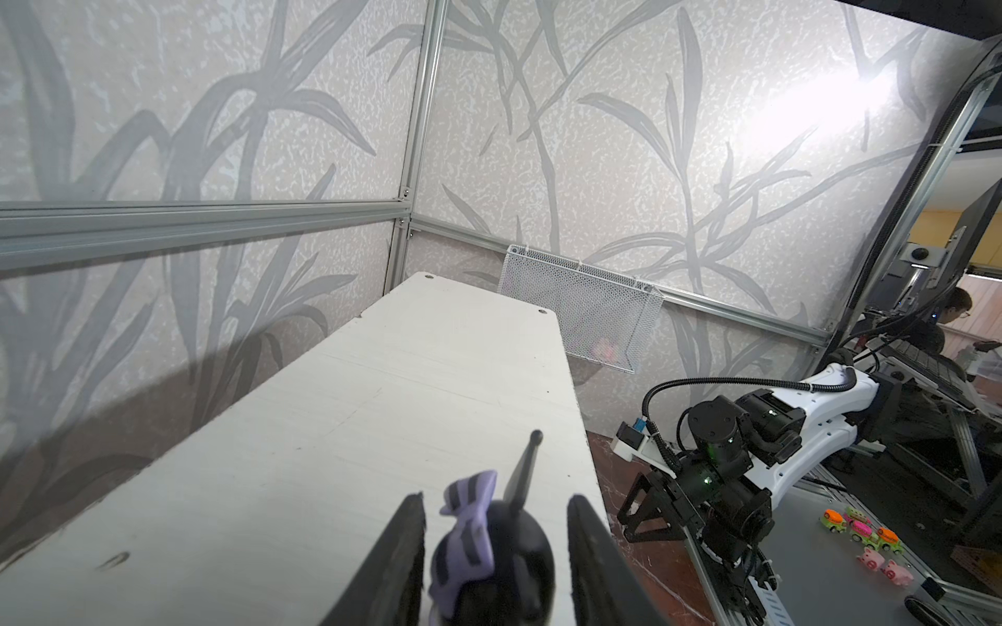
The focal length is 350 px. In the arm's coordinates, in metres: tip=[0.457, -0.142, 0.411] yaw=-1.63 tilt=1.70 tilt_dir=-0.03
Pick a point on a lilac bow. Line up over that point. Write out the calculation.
Lilac bow: at (487, 558)
Where the gripper would land: (496, 514)
Error right in the picture: about -0.003 m
Error up in the picture: about -0.017 m
Picture right, in the arm's axes = (cos(yaw), sin(yaw)) = (cos(-1.63), sin(-1.63)) = (-0.059, -0.998)
Picture up, in the arm's axes = (-sin(yaw), cos(yaw)) = (0.998, -0.059)
Move = error right * picture right + error up * picture up = -0.003 * (-0.059, -0.998) + (-0.017) * (0.998, -0.059) = (-0.017, 0.004) m
Target = tip + move = (0.457, -0.142) + (-0.017, 0.004) = (0.440, -0.138) m
Distance to move = sqrt((-0.017)^2 + 0.004^2) = 0.017 m
Lined up before the move (within 0.02 m)? 0.017 < 0.02, so yes
